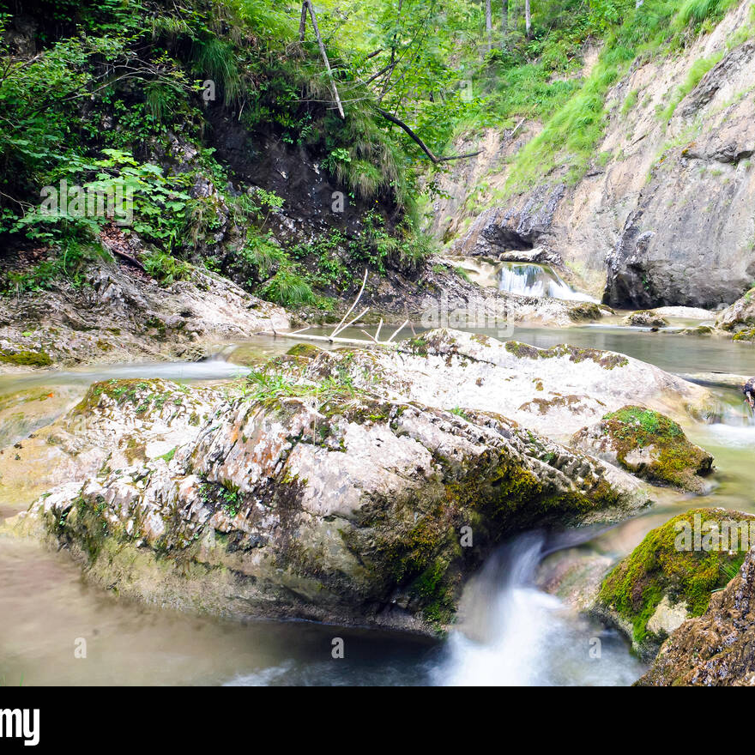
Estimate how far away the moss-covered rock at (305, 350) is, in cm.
694.9
